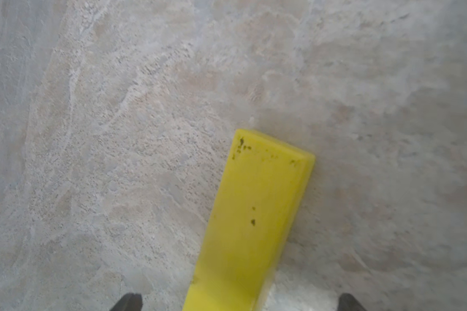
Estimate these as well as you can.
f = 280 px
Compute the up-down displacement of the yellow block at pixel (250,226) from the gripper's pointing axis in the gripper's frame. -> Go 1.4 cm up.
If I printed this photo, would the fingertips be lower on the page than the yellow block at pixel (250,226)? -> Yes.
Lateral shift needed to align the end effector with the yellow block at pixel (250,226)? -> Roughly 0.5 cm right.
